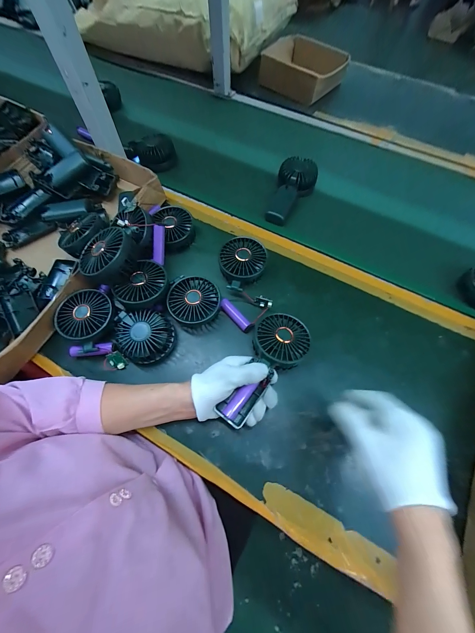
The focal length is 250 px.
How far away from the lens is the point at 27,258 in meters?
0.484

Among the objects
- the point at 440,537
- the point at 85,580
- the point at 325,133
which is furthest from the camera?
the point at 325,133

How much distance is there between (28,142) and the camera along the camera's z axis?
0.504m

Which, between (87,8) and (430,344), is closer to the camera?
(430,344)

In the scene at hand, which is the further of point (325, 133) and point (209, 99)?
point (209, 99)

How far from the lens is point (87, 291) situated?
407 millimetres

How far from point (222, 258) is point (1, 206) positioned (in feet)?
1.488

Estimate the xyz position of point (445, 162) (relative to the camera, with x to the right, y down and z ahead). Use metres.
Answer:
(0.523, -0.388, 0.616)

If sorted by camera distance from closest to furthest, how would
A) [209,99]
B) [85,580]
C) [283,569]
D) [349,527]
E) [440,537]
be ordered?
[85,580], [440,537], [349,527], [209,99], [283,569]

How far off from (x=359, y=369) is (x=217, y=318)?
250mm

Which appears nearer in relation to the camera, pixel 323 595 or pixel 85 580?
pixel 85 580

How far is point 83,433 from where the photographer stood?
30.7 cm

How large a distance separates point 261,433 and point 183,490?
0.455ft

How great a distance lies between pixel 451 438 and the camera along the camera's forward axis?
0.349 m

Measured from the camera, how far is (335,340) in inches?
16.25

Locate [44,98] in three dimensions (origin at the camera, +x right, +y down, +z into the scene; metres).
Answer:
(-0.577, -0.654, 0.734)

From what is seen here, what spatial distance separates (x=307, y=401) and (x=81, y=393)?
0.325 meters

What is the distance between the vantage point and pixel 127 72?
30.68 inches

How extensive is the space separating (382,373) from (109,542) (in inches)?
15.93

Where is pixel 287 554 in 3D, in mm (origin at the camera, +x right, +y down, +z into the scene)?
(173, 821, 846)

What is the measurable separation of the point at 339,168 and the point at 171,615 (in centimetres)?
87.0

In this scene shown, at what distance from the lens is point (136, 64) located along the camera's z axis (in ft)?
2.565

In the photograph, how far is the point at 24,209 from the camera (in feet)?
1.604
